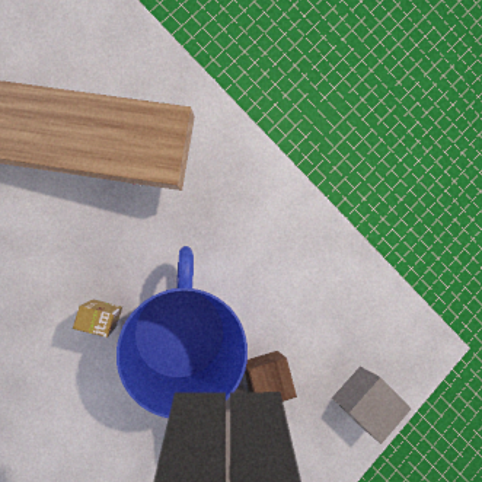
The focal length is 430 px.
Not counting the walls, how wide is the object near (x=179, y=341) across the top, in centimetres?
8.2
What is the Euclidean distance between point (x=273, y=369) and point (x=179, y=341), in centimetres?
8.1
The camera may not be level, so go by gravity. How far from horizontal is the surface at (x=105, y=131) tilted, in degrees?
12
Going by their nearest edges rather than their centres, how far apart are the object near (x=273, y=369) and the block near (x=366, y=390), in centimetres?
4.3
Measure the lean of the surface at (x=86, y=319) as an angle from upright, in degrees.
90
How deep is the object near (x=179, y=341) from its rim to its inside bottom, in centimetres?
8.2
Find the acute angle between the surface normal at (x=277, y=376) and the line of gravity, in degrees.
0
